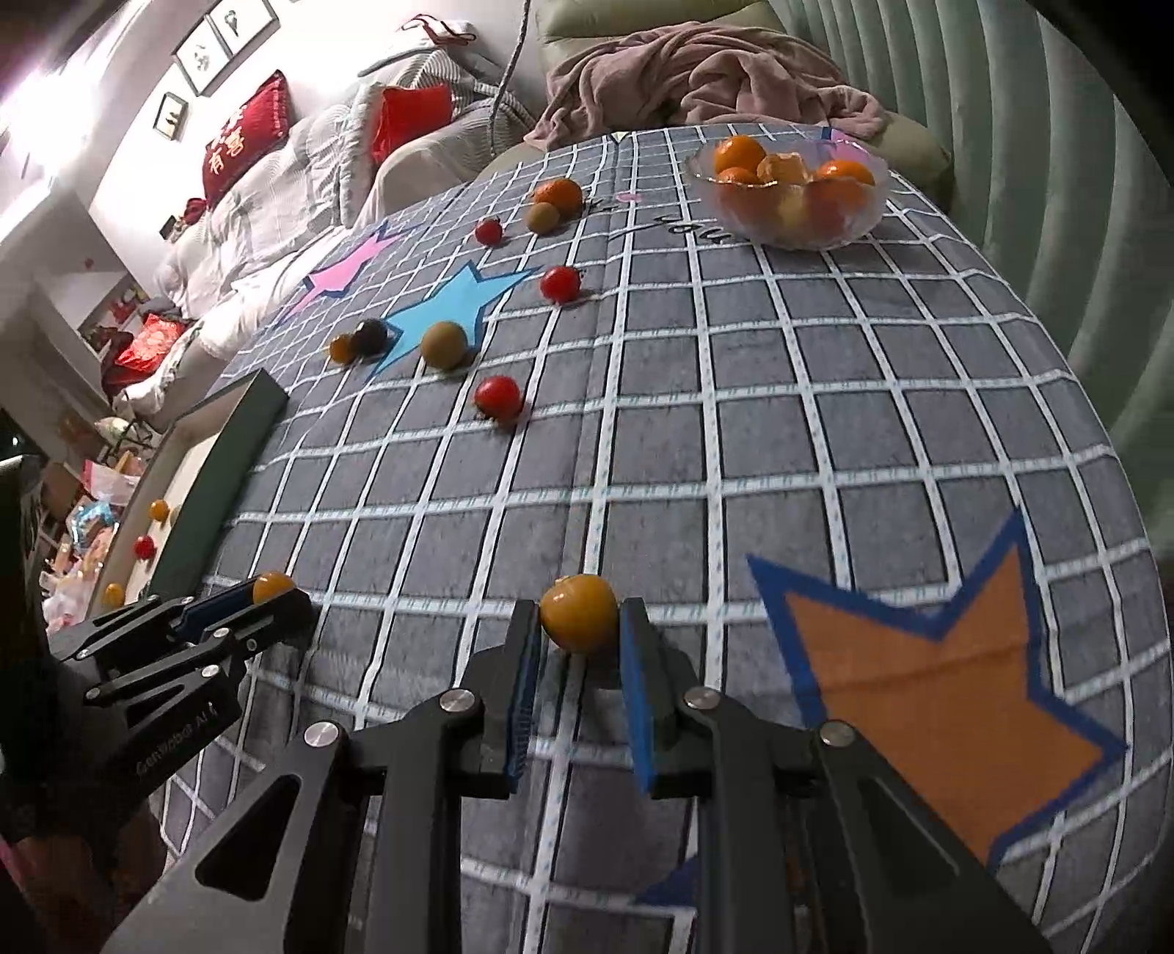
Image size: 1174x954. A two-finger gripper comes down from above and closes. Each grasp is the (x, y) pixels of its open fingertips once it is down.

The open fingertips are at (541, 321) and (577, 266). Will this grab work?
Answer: Yes

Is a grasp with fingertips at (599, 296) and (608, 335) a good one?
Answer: No

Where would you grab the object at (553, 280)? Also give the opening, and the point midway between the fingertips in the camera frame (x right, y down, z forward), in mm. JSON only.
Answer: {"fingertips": [[508, 313], [621, 271]], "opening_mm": 69, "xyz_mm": [-6, -118, 234]}

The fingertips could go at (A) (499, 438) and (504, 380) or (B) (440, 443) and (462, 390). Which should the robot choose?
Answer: A

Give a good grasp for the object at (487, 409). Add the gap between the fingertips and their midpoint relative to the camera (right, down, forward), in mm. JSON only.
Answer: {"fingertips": [[472, 389], [546, 422]], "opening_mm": 52, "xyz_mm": [-31, -43, 195]}

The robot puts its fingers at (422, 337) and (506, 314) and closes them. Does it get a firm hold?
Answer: No

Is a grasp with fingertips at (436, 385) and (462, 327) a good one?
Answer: Yes

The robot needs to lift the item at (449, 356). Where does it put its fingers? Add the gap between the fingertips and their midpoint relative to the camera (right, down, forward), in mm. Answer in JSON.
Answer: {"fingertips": [[412, 368], [492, 338]], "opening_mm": 50, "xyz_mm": [-69, -82, 232]}

